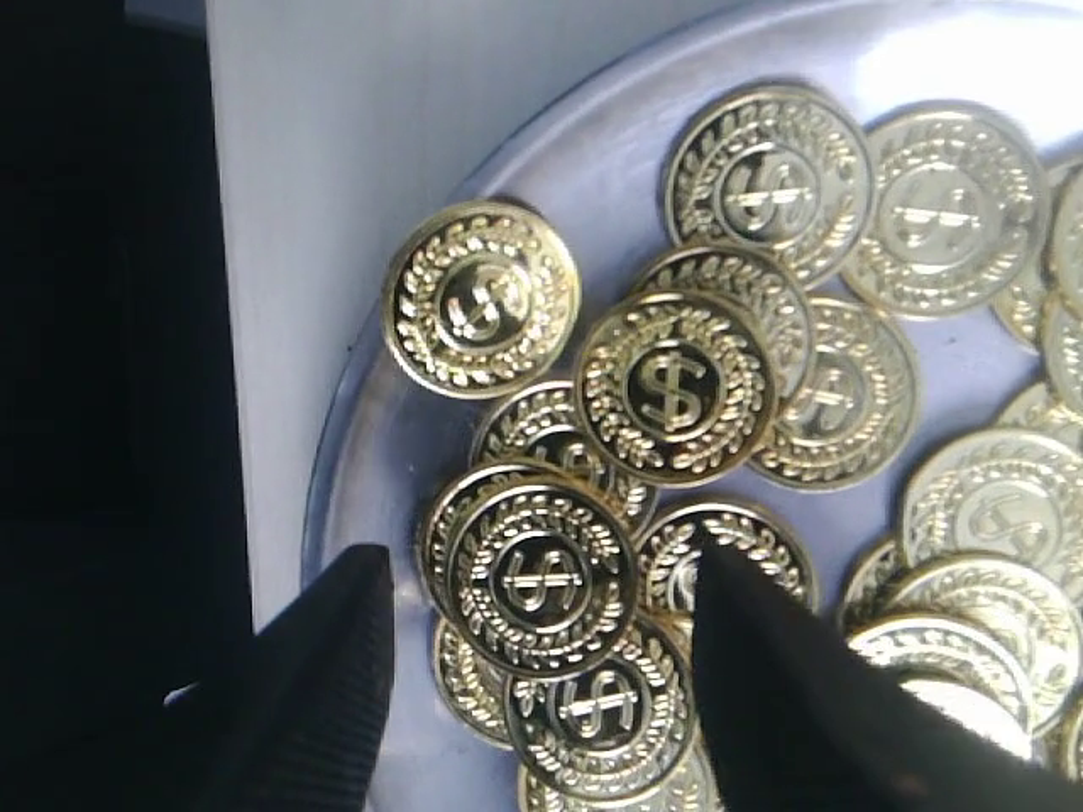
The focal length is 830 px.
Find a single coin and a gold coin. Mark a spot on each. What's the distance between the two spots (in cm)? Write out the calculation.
Single coin: pixel (484, 301), depth ≈ 14.1 cm
Gold coin: pixel (545, 574), depth ≈ 14.7 cm
Gap across the image ≈ 4.9 cm
Depth gap = 14.7 - 14.1 = 0.6 cm
Total distance = √(gap across the image² + depth gap²) = √(4.9² + 0.6²) = 4.9 cm
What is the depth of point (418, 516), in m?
0.152
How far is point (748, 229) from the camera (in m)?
0.142
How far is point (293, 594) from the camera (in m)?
0.160
